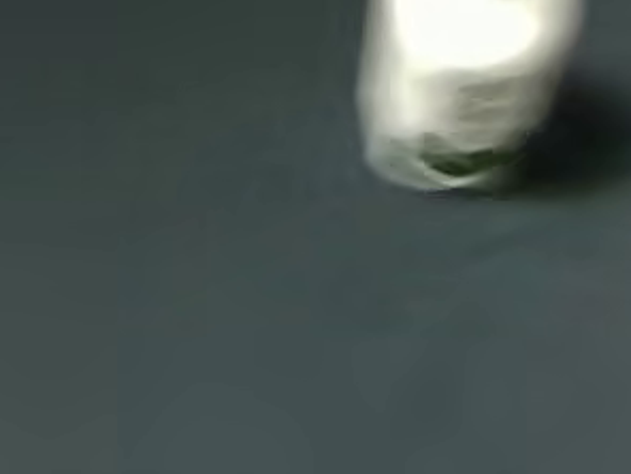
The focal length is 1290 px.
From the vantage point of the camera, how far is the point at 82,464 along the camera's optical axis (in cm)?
46.6

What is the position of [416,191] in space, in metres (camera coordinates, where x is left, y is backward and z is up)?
(-0.040, -0.512, 0.018)

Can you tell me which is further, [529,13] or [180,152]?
[180,152]

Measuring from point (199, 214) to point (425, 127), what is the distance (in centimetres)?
9.4

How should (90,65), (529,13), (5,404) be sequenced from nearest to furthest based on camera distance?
(529,13)
(5,404)
(90,65)

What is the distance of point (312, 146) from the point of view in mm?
518

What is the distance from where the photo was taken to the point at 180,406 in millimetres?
475

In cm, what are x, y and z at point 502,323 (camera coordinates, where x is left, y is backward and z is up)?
(-7.1, -49.1, -3.3)

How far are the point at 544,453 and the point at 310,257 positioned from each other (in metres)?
0.116

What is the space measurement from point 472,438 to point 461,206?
0.094m

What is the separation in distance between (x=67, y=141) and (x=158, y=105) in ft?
0.126

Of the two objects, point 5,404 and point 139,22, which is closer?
point 5,404

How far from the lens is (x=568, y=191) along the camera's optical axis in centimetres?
51.3

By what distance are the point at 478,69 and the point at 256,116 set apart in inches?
4.50

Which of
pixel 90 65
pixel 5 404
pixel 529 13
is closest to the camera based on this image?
pixel 529 13

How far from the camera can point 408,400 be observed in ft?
1.571

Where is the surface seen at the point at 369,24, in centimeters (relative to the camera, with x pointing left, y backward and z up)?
(-2.3, -53.9, 8.7)

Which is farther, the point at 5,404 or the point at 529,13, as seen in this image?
the point at 5,404

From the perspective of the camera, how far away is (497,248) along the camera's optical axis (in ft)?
1.651

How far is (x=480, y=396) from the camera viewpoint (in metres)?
0.480

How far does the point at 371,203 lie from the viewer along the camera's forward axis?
509 millimetres

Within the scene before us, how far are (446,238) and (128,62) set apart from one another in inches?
5.72

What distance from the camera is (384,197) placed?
510 mm
